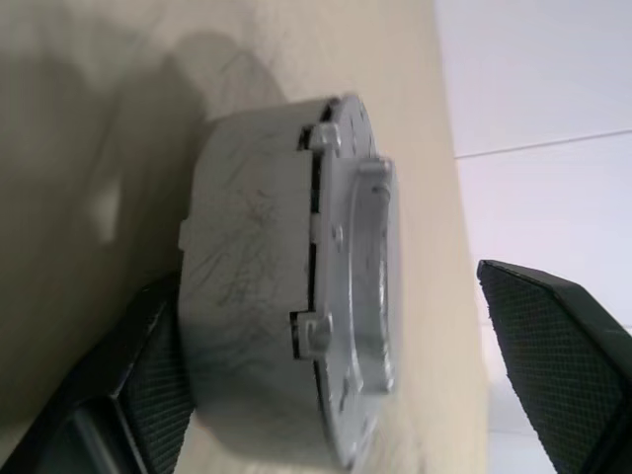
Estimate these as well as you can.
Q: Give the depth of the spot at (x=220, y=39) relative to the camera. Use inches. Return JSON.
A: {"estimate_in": 4.7}
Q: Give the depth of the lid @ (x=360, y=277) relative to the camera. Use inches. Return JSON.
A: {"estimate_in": 3.1}
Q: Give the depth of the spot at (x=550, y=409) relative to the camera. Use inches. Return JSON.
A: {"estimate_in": 2.9}
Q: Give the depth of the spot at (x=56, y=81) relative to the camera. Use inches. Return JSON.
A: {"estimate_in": 2.9}
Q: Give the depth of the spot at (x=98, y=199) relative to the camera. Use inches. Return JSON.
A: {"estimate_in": 3.2}
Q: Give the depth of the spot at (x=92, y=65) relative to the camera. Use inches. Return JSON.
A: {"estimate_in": 3.1}
